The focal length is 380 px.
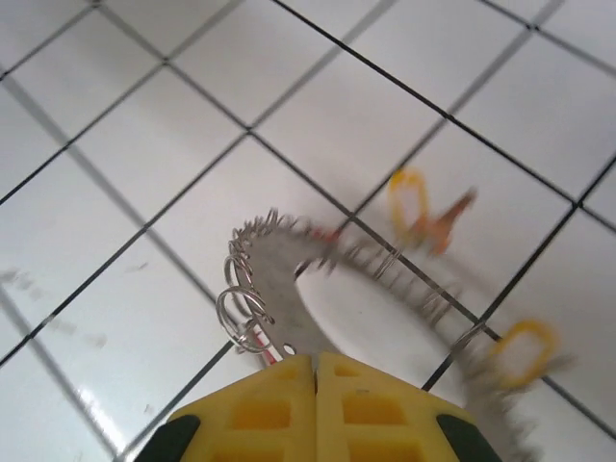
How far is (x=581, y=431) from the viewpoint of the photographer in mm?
200

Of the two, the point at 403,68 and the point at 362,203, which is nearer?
the point at 362,203

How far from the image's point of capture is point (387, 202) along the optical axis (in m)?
0.25

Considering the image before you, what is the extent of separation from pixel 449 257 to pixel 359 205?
6.5 cm

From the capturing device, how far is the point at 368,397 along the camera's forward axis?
0.07 meters

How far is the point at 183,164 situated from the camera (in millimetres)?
272

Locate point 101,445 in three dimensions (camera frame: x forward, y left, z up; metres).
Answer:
(0.220, 0.121, -0.123)

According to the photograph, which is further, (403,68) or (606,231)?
(403,68)

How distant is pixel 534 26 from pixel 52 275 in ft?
1.27

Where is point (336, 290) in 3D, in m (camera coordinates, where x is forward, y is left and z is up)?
(0.235, -0.018, -0.034)

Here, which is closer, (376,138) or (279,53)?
(376,138)

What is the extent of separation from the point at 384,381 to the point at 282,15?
1.023ft

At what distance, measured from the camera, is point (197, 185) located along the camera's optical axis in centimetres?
26.6

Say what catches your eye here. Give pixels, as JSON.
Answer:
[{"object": "blurred keyring", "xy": [276, 289]}]

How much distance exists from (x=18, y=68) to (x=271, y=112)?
0.23 m

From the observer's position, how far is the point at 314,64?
0.29m

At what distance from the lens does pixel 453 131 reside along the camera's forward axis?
0.26m

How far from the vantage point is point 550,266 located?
0.743 feet
